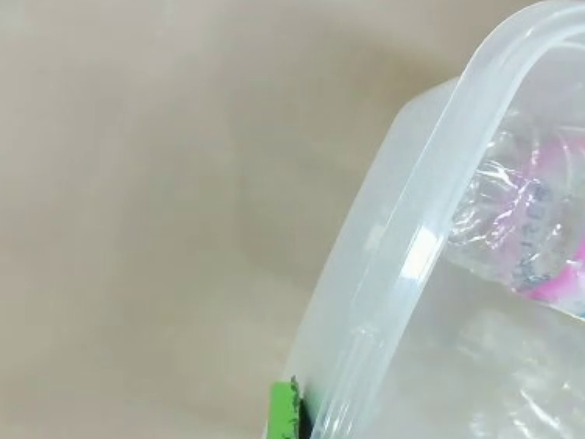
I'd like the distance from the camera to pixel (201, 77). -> Approximately 26.1 cm.
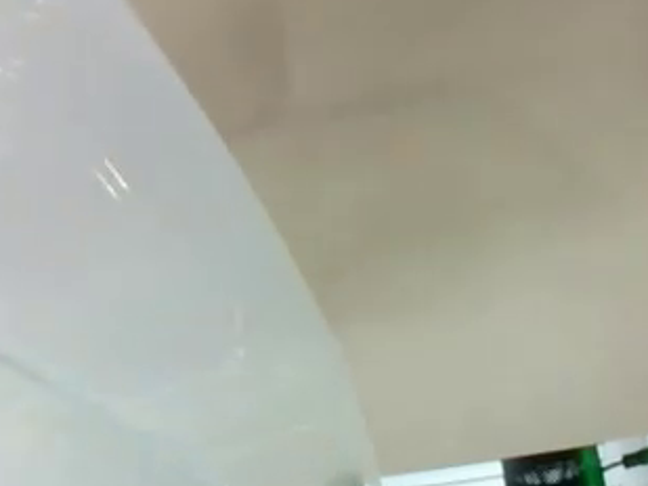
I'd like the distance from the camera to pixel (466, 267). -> Approximately 28.1 cm.
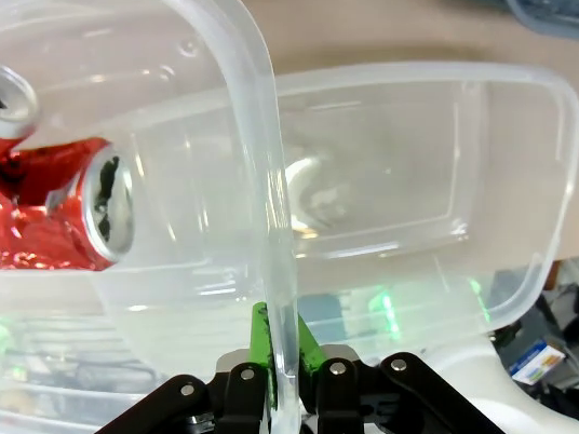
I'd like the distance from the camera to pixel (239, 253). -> Approximately 29.5 cm.
